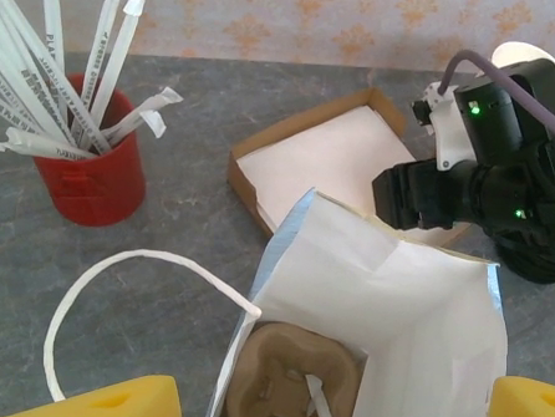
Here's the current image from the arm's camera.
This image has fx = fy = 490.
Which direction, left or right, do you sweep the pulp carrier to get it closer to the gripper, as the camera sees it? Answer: Right
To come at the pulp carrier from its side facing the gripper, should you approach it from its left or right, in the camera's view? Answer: Right
